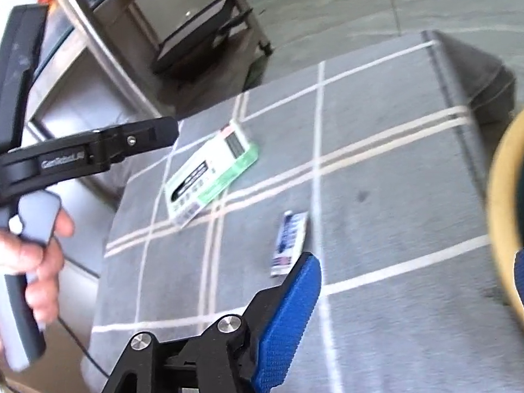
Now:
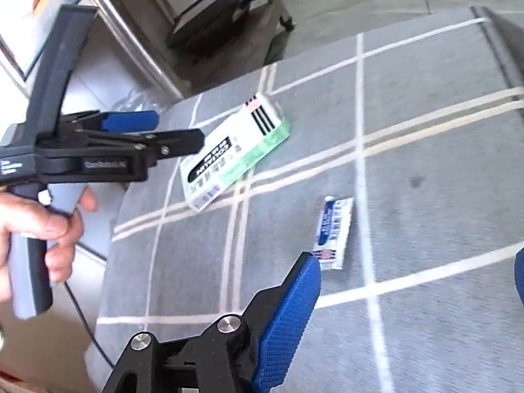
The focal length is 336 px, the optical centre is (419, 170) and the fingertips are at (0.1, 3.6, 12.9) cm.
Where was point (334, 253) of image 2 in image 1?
[290, 259]
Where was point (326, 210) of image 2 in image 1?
[285, 223]
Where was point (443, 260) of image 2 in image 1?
[382, 264]
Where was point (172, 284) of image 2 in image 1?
[158, 293]
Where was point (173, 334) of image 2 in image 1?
[159, 336]
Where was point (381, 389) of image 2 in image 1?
[329, 377]
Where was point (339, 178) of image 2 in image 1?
[298, 195]
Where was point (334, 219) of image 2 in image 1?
[291, 231]
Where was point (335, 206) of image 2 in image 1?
[292, 220]
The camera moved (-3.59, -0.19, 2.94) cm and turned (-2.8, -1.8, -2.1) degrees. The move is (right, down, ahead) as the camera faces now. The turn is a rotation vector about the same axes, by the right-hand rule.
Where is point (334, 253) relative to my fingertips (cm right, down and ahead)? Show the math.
Match in image 1: (290, 259)
Lens distortion: too large to triangulate
Depth by eye ≈ 20.9 cm
Right of the camera ≈ -5.5 cm
Down from the camera ≈ 5.4 cm
Offset = (right, down, depth) - fingertips = (-5.5, 5.4, 20.9) - (0.1, 3.6, 12.9) = (-5.6, 1.8, 8.0) cm
Between the fingers? no
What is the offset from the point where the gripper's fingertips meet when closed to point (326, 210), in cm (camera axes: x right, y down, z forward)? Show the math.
Match in image 1: (285, 223)
Lens distortion: too large to triangulate
Depth by eye ≈ 23.4 cm
Right of the camera ≈ -6.7 cm
Down from the camera ≈ 2.9 cm
Offset = (right, down, depth) - fingertips = (-6.7, 2.9, 23.4) - (0.1, 3.6, 12.9) = (-6.8, -0.7, 10.5) cm
Between the fingers? no
